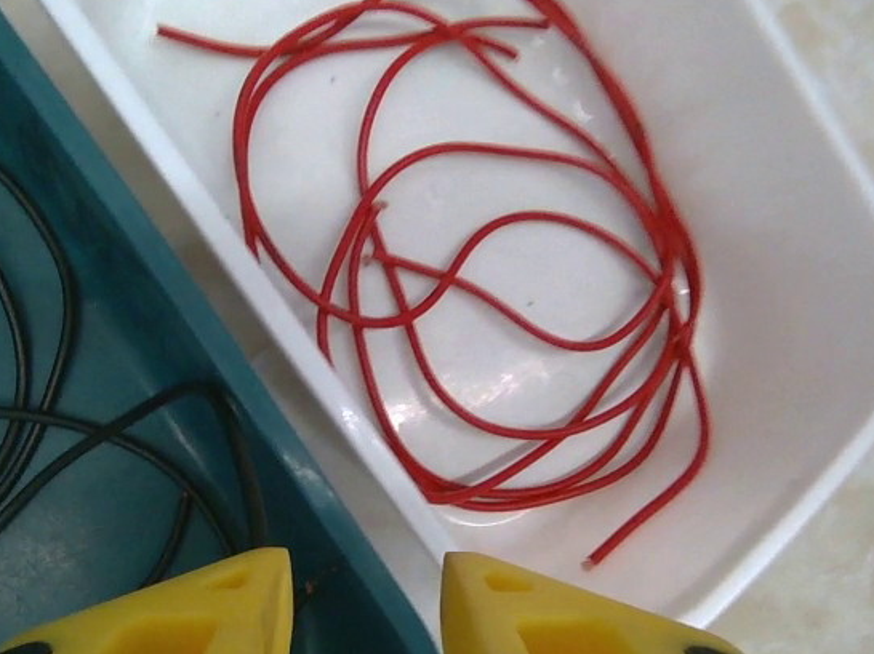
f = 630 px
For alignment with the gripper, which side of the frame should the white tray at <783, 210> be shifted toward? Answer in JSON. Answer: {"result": "left"}
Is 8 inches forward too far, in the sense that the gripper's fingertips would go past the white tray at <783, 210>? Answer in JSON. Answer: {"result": true}
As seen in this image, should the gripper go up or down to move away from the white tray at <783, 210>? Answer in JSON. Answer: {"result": "down"}
